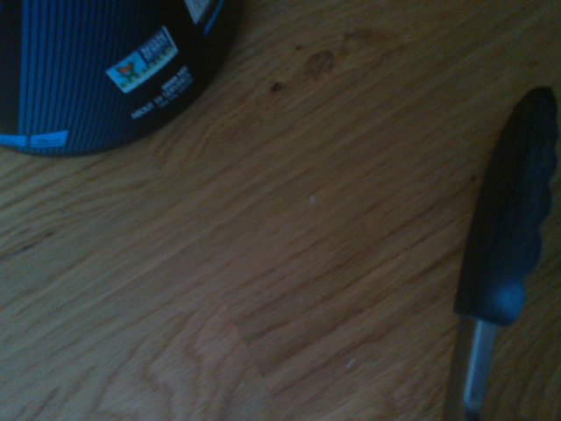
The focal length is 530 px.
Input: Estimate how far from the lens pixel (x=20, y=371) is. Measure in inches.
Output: 7.7 inches.
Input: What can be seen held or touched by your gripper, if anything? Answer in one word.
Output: Nothing
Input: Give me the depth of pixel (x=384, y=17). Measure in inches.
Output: 8.4 inches.
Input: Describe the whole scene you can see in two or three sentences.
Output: I am looking down at a brown wood-grain surface in dim light. Part of a dark blue and black container with printed labels is at the top left. On the right is a utensil or tool with a dark, ridged handle and a metal shaft that runs out of view at the bottom.
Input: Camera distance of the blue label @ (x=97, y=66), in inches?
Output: 6.0 inches.
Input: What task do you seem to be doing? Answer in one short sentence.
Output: The task isn't clear from this view, as no action can be seen.
